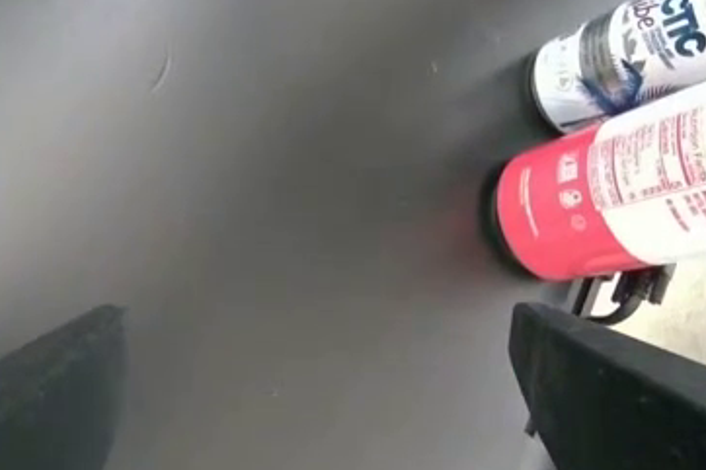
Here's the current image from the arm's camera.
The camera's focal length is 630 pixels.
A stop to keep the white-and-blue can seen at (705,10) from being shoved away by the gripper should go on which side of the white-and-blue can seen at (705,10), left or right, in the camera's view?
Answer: right
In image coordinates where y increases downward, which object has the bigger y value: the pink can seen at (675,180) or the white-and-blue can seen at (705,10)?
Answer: the pink can
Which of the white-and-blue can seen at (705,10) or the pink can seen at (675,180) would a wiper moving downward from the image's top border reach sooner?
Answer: the white-and-blue can
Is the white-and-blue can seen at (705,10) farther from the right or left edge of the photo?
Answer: left
